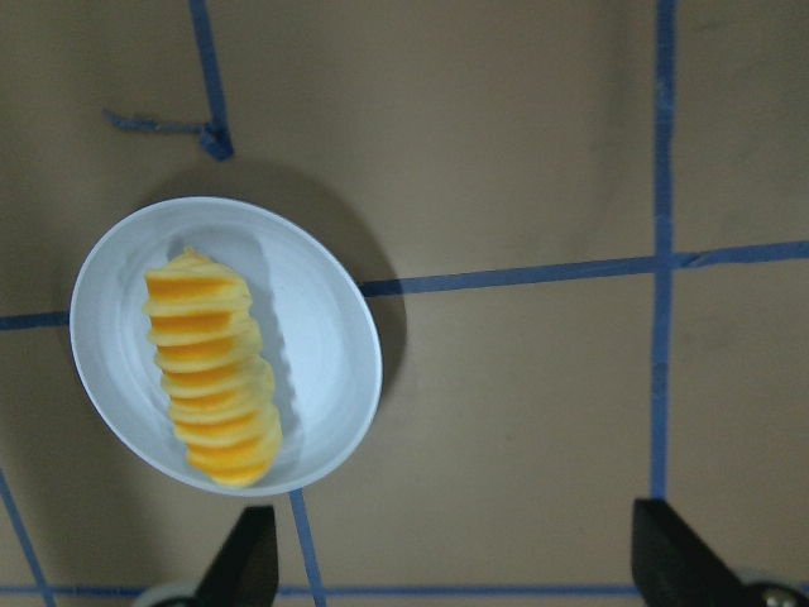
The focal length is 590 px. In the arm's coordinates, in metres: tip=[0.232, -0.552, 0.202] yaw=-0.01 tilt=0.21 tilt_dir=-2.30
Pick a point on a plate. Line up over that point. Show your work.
Plate: at (310, 310)
Going straight down, the gripper lands at: (472, 309)
Error right in the picture ~ -0.101 m
Error up in the picture ~ -0.001 m
Picture right, in the arm's axes = (cos(yaw), sin(yaw)) = (cos(-0.01), sin(-0.01)) = (1.000, -0.010)
Picture up, in the arm's axes = (-sin(yaw), cos(yaw)) = (0.010, 1.000)
Move = error right * picture right + error up * picture up = -0.101 * (1.000, -0.010) + (-0.001) * (0.010, 1.000) = (-0.101, 0.000) m
Target = tip + move = (0.232, -0.552) + (-0.101, 0.000) = (0.131, -0.552) m
Length of the move = sqrt((-0.101)**2 + 0.000**2) = 0.101 m
Lined up before the move (within 0.02 m)? 0.101 >= 0.02, so no
